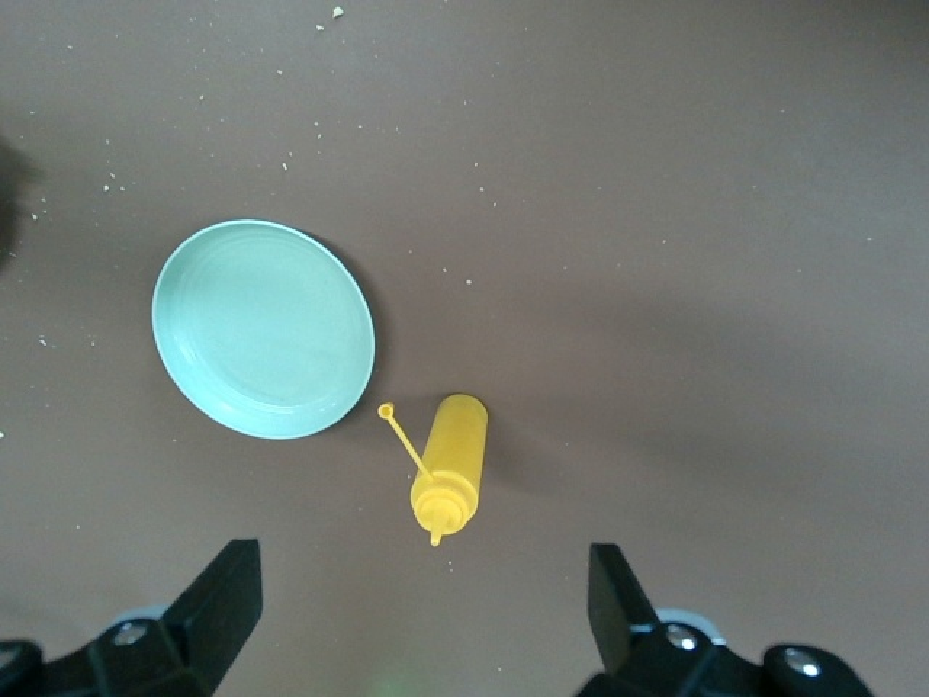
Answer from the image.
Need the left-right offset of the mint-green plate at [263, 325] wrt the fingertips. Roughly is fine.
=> It's 17 cm left.
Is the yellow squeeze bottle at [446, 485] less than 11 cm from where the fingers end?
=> no
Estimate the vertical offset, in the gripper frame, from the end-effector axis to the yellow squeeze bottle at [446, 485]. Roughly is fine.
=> For the arm to point straight at the yellow squeeze bottle at [446, 485], its up/down shift in the gripper's frame is 6 cm down.
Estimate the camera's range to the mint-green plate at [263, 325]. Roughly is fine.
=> The camera is 51 cm from the mint-green plate at [263, 325].
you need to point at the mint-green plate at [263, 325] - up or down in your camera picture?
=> Direction: up.
